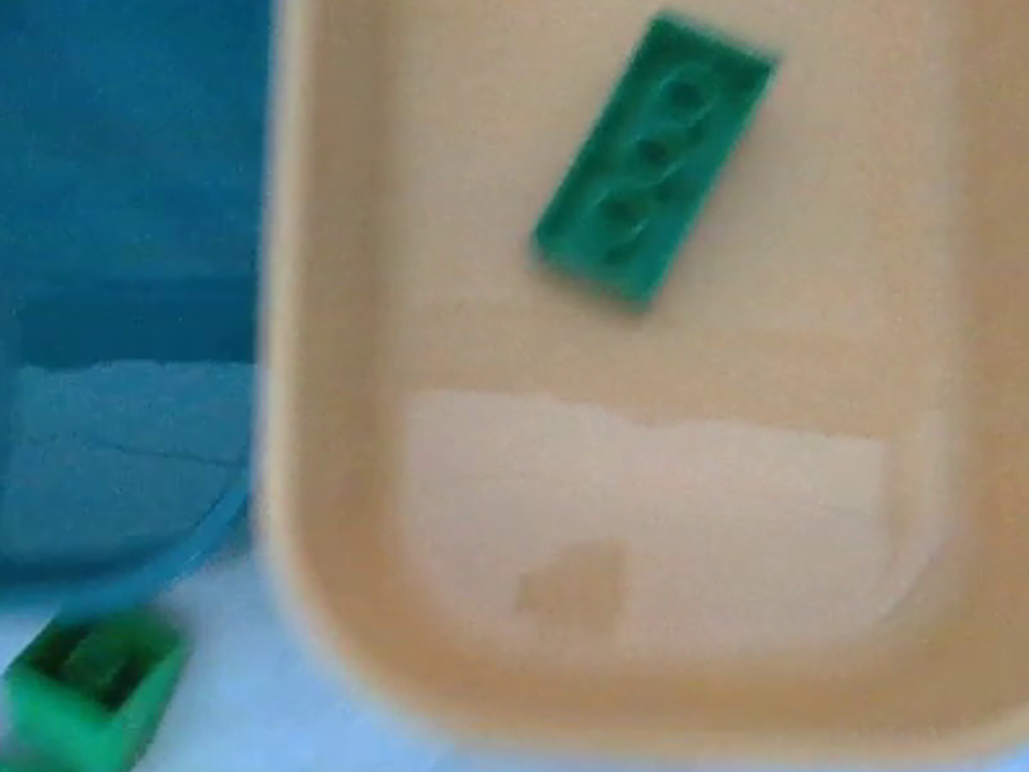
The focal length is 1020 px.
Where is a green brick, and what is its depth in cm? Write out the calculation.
Location: (653, 159)
Opposite edges: (583, 283), (717, 34)
Size in the image = √((717 - 583)² + (283 - 34)²) = 283 px
True size ≈ 6.5 cm
Depth = focal length × true size / size in the image = 1020 × 6.5 / 283 = 23.4 cm
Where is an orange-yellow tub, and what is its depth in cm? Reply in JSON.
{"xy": [674, 547], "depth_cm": 25.1}
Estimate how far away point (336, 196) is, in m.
0.230
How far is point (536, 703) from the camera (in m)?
0.213
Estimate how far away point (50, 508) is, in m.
0.283
